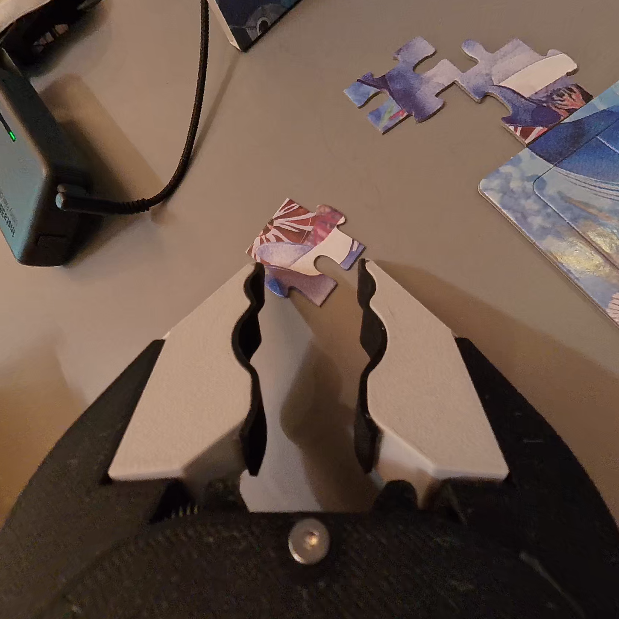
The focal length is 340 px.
Operator: What depth would a depth sensor at the camera report for the point at (73, 32)?
Robot: about 23.5 cm
Operator: Along the viewing direction, how far away is the point at (154, 239)?
Robot: about 18.2 cm
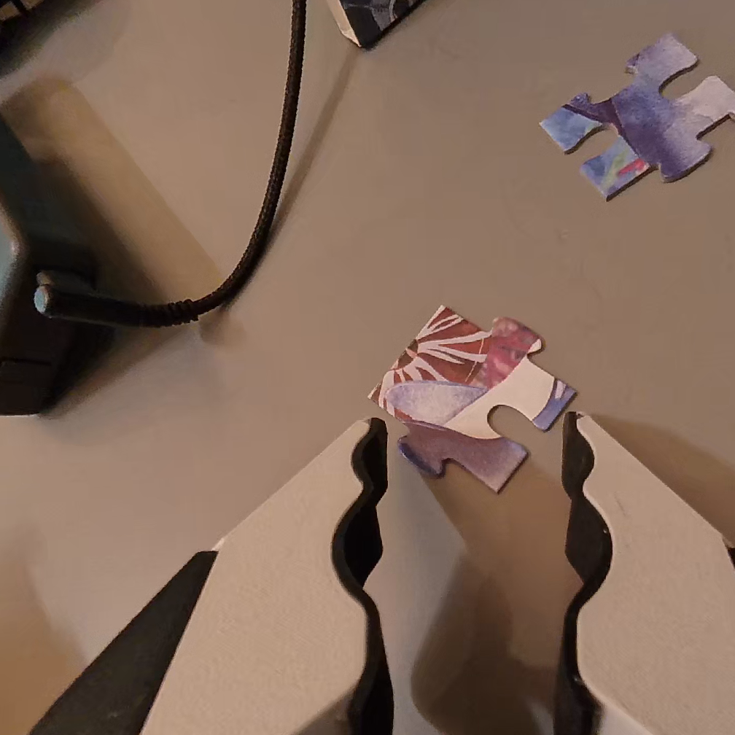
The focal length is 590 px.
Operator: What depth would a depth sensor at the camera report for the point at (203, 10)?
Robot: about 25.8 cm
Operator: Along the viewing direction, how far away is the point at (11, 55)?
Robot: about 28.5 cm
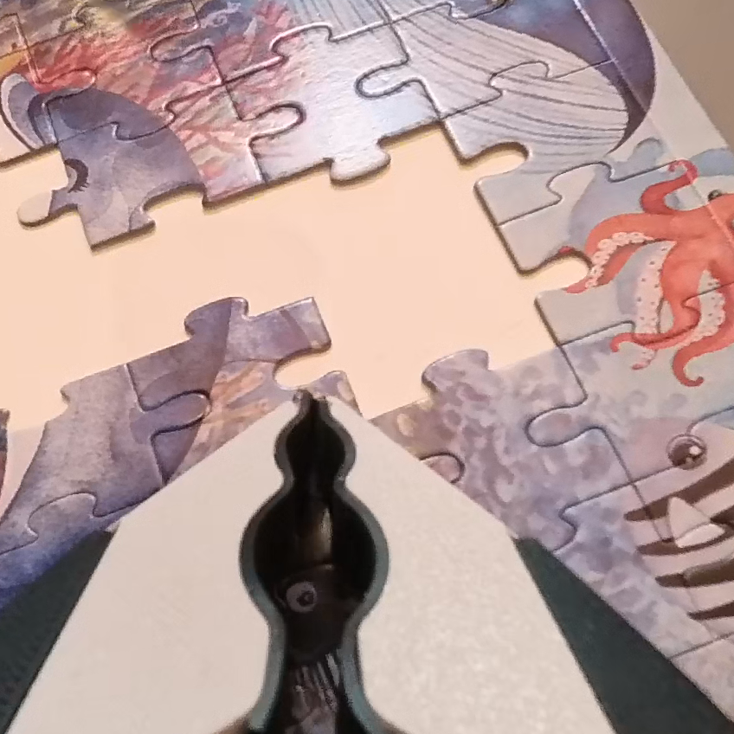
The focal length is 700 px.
Operator: What depth would a depth sensor at the camera report for the sea-scene jigsaw located at (386, 11)?
Robot: about 20.6 cm
Operator: Along the viewing direction, how far away is the point at (145, 424)?
Robot: about 15.6 cm
